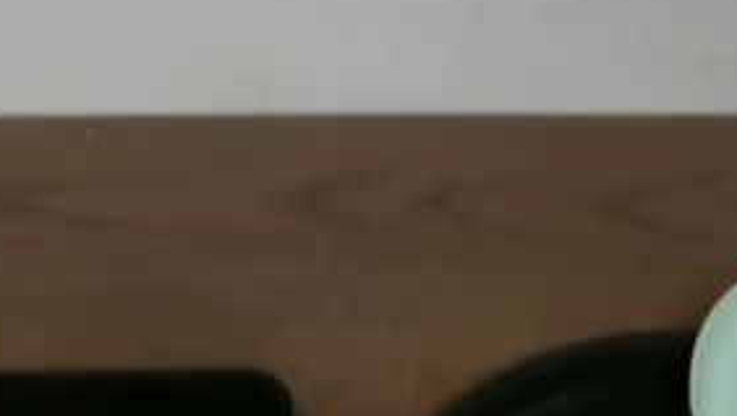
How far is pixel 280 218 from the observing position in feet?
1.747

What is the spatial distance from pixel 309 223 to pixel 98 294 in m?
0.136

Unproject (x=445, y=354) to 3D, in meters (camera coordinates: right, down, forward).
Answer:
(0.040, 0.078, 0.450)

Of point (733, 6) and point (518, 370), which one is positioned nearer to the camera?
point (518, 370)

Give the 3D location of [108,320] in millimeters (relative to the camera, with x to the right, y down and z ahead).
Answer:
(-145, 62, 459)

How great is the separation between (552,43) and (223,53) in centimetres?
22.2

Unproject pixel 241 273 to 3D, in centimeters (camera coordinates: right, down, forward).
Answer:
(-7.5, 3.9, 49.3)

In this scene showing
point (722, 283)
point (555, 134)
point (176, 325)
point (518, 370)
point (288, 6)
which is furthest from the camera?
point (555, 134)

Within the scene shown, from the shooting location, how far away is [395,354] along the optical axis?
44.8 cm

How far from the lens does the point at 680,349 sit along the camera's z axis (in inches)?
17.04

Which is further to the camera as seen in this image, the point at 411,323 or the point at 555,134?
the point at 555,134

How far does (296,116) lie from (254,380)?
281 mm

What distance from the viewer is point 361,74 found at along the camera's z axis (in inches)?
23.76

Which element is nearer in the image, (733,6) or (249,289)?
(249,289)

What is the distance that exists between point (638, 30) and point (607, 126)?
0.067 meters

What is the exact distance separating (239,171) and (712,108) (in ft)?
1.108

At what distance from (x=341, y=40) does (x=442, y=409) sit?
27.4 centimetres

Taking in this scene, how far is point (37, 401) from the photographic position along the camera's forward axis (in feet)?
1.249

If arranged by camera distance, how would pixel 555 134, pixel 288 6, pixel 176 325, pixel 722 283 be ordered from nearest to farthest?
pixel 176 325, pixel 722 283, pixel 288 6, pixel 555 134

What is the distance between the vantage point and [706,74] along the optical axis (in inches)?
24.23

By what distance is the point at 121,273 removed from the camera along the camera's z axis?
49.0cm

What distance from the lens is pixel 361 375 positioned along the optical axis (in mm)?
436

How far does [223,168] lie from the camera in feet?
1.868
